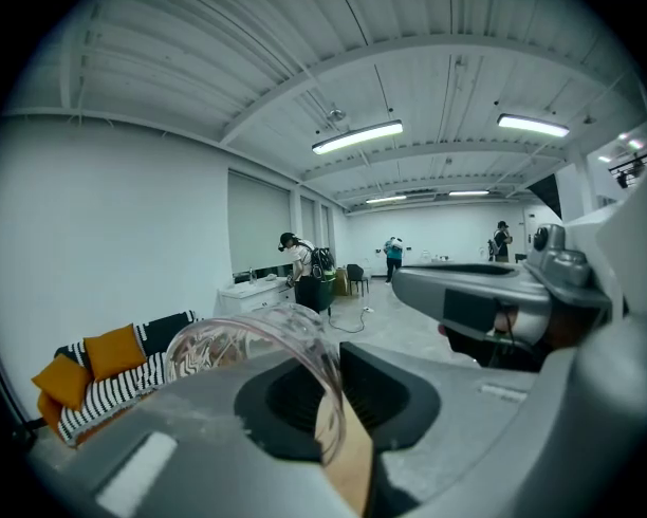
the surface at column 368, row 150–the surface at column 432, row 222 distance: 3.17 m
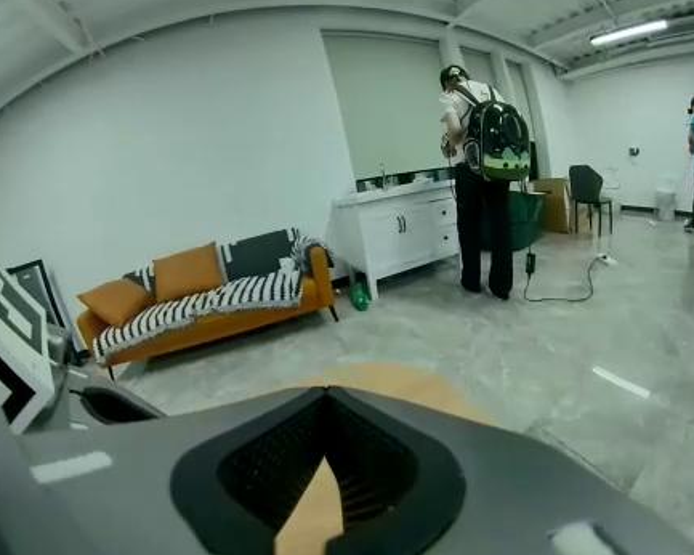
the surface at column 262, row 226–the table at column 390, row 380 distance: 1.72 m
